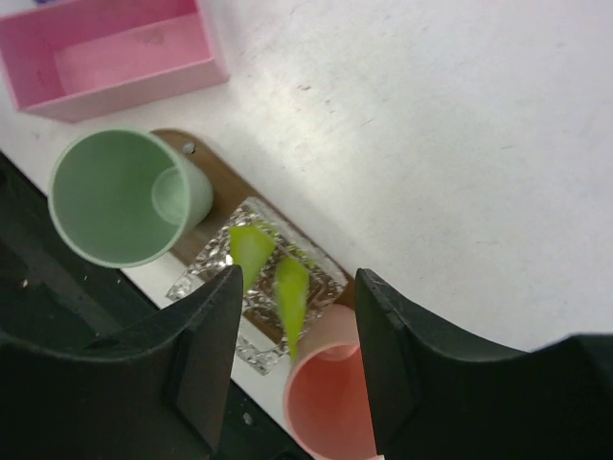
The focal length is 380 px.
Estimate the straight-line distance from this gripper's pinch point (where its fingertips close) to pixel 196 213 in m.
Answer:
0.144

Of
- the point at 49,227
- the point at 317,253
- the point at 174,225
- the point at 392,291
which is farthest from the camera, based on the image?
the point at 49,227

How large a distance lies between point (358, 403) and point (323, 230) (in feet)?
0.546

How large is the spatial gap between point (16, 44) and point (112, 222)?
18.3 centimetres

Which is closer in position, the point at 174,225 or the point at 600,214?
the point at 174,225

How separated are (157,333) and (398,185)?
33.8 cm

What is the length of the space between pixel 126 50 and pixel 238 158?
150mm

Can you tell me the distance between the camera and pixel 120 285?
393 mm

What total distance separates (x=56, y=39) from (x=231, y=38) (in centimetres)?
15.9

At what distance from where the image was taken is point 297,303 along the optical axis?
0.250 m

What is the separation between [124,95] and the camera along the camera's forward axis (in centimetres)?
33.3

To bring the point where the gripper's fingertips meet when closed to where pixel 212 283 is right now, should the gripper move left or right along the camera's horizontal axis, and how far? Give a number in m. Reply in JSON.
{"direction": "left", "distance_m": 0.027}

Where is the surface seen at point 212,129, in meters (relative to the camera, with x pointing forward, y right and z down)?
(0.378, -0.093, -0.099)

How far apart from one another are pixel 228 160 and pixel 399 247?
198mm

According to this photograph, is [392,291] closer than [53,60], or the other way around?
[392,291]

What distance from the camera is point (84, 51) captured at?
364mm

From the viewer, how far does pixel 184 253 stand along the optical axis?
14.59 inches

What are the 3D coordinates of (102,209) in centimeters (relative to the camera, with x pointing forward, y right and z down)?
(27.4, -14.8, -1.4)

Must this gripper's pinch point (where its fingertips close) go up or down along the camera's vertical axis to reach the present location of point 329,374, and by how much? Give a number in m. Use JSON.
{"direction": "down", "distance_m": 0.117}

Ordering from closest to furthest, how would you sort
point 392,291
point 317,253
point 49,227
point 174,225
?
point 392,291
point 317,253
point 174,225
point 49,227

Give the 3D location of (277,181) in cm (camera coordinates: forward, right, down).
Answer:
(38.4, -2.8, -4.8)

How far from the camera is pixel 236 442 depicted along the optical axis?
0.413 meters

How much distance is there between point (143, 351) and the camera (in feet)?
0.219

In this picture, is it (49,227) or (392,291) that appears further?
(49,227)

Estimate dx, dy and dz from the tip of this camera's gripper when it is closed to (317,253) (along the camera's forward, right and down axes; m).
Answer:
(0.158, 0.014, 0.001)

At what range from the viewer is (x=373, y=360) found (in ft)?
0.364

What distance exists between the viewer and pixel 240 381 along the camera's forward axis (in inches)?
16.01
